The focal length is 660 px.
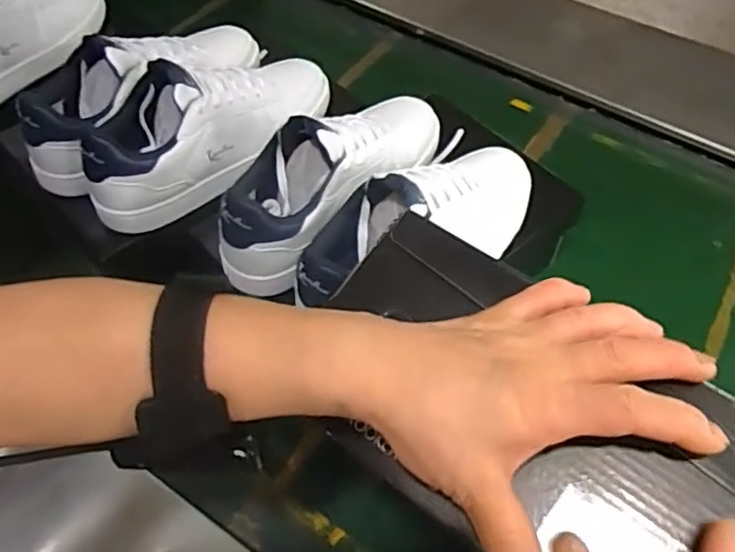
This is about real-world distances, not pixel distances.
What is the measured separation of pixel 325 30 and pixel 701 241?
63.8 cm

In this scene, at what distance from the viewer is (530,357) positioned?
0.915 feet

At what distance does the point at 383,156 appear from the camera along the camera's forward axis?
61.2cm

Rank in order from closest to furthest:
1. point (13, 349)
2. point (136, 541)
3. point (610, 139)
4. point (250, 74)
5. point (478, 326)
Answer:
1. point (13, 349)
2. point (478, 326)
3. point (136, 541)
4. point (250, 74)
5. point (610, 139)

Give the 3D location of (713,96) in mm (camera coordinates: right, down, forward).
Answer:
(514, -267, 951)

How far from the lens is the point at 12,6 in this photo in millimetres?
704

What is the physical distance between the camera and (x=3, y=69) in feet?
2.331

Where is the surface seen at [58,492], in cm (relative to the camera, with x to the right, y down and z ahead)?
(-27.3, 19.1, 60.1)

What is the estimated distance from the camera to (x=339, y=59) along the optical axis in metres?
1.011

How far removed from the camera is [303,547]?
0.592 metres

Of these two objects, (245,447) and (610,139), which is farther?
(610,139)

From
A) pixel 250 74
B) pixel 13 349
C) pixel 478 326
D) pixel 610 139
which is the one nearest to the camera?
pixel 13 349

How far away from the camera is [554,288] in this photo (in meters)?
0.313

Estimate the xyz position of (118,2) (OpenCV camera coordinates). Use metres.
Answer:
(-0.410, -0.451, 1.074)

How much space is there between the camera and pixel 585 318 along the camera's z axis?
11.71 inches

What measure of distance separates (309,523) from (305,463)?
56mm

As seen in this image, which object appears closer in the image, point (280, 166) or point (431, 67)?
point (280, 166)

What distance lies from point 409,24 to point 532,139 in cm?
30.4

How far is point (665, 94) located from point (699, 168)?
0.458 feet

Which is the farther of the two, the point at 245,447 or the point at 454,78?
the point at 454,78

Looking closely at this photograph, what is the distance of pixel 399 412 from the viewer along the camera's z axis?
0.261m

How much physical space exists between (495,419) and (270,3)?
0.986 m

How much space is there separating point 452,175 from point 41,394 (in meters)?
0.396
